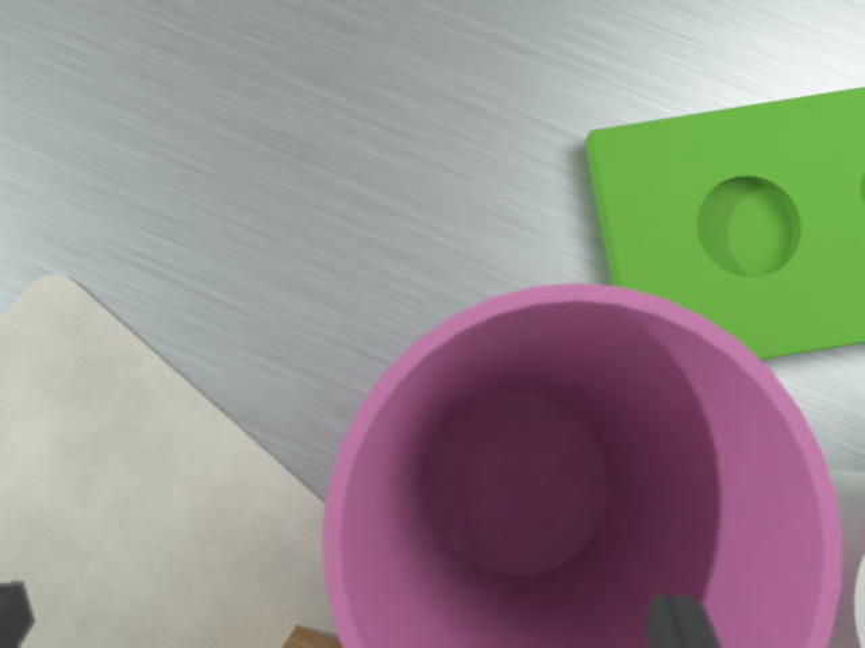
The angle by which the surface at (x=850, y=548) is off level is 89°.
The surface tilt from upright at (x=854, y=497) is 2°.
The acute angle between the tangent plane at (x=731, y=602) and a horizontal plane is 83°.
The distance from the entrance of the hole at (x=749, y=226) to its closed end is 0.6 cm.
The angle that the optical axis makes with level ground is 83°.
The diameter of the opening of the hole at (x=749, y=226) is 3.1 cm.
